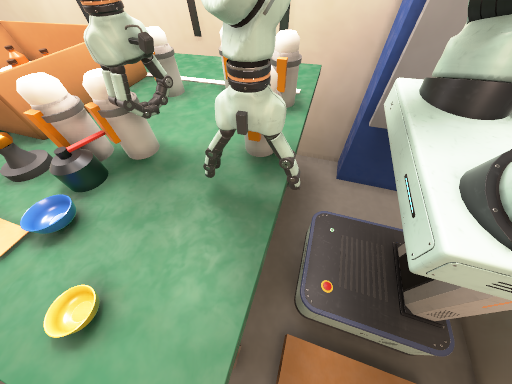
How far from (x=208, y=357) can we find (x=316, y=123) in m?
1.464

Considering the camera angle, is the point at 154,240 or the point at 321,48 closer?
the point at 154,240

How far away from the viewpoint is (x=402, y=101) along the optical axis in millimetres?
450

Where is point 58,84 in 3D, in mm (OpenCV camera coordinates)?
(-432, -235, 425)

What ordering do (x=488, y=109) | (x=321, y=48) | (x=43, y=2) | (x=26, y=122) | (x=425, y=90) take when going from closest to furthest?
(x=488, y=109) → (x=425, y=90) → (x=26, y=122) → (x=321, y=48) → (x=43, y=2)

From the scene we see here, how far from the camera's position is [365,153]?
1.270 m

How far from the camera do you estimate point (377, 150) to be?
4.029 ft

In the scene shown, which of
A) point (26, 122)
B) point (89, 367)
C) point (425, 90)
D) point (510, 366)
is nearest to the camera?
point (89, 367)

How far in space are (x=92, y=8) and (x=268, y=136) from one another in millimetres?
339

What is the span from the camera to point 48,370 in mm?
272

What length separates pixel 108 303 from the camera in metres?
0.322

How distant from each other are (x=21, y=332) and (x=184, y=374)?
0.270 meters

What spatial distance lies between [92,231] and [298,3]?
4.286 feet

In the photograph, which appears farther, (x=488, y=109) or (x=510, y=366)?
(x=510, y=366)

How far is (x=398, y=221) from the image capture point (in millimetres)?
1266

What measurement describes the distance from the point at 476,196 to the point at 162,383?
0.480 meters

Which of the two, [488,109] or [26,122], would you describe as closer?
[488,109]

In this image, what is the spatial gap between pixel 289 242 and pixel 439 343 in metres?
0.712

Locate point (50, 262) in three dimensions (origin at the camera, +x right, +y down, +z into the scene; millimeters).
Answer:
(-390, 134, 369)

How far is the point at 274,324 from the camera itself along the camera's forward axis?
942mm

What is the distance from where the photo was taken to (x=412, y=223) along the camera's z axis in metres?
0.301

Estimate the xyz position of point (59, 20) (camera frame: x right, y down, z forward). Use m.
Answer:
(-1.465, -1.279, 1.449)

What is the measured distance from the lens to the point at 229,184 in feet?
1.564
